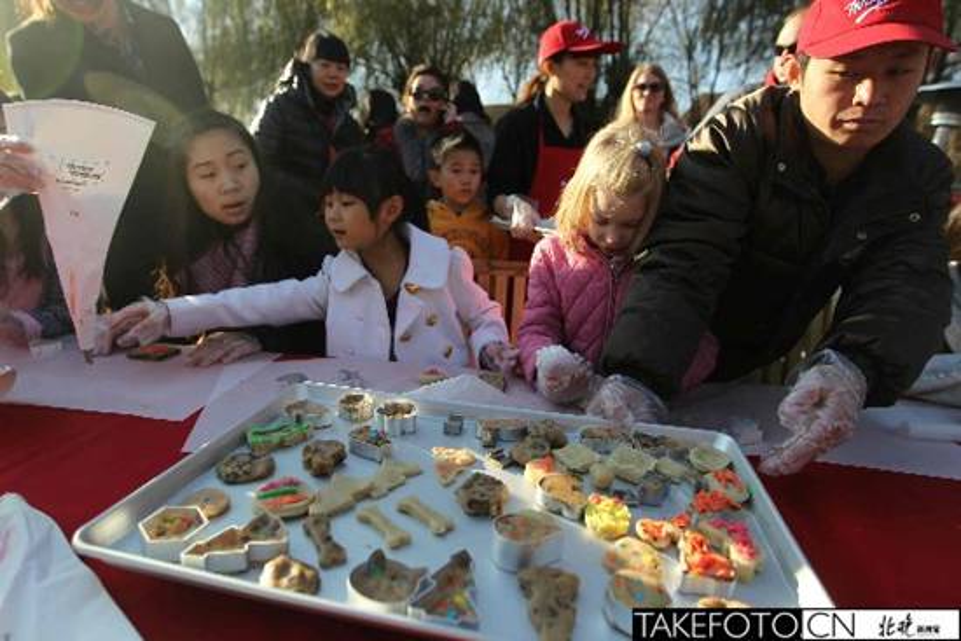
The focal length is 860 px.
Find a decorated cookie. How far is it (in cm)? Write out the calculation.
Position in the image: (383, 584)
Opposite edges: (348, 584), (420, 584)
Span in pixels = 420 − 348 = 72 px
Actual span ≈ 6.9 cm
Distance from the camera = focal length × actual span ÷ span in pixels = 860 × 6.9 ÷ 72 = 82.4 cm
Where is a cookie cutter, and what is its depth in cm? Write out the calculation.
Position in the image: (175, 540)
Opposite edges: (144, 549), (201, 510)
Span in pixels = √((201 − 144)² + (549 − 510)²) = 69 px
Actual span ≈ 7.0 cm
Distance from the camera = focal length × actual span ÷ span in pixels = 860 × 7.0 ÷ 69 = 87.2 cm
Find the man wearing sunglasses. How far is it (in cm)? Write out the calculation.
Position in the image: (421, 123)
Opposite edges: (421, 196), (427, 65)
Span in pixels = √((427 − 421)² + (196 − 65)²) = 131 px
Actual span ≈ 45.6 cm
Distance from the camera = focal length × actual span ÷ span in pixels = 860 × 45.6 ÷ 131 = 299.4 cm
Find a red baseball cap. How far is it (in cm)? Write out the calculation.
Position in the image: (572, 41)
Opposite edges: (540, 39), (622, 46)
Span in pixels = √((622 − 540)² + (46 − 39)²) = 82 px
Actual span ≈ 23.0 cm
Distance from the camera = focal length × actual span ÷ span in pixels = 860 × 23.0 ÷ 82 = 241.2 cm
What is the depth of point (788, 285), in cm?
131.9
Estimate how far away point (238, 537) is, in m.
0.872
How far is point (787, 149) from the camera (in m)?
1.232
